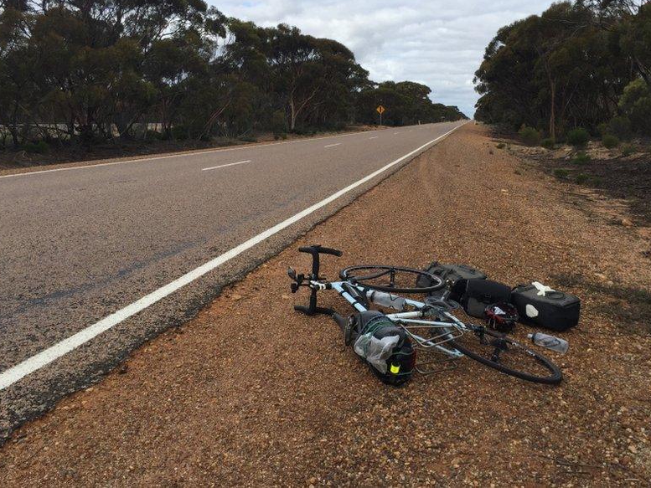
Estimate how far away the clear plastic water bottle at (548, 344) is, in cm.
308.2
